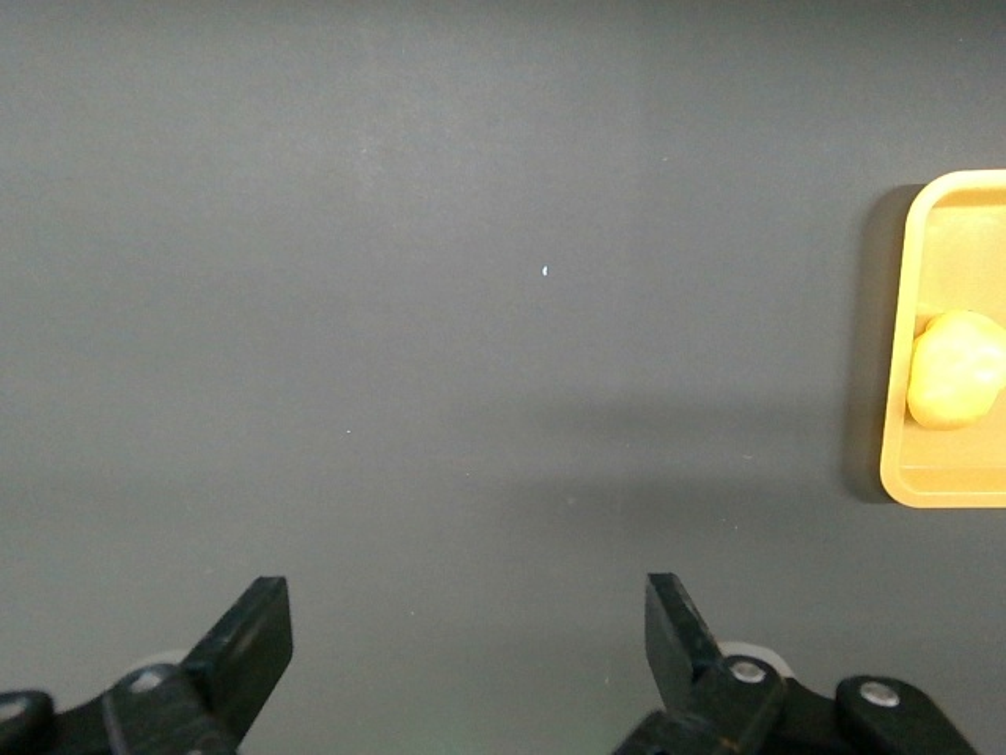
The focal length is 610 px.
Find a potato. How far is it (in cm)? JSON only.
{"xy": [953, 370], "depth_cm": 45.6}
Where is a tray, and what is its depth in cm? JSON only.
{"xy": [943, 482], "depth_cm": 50.2}
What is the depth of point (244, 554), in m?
0.565
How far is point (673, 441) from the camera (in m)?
0.523
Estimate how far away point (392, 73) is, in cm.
47.1
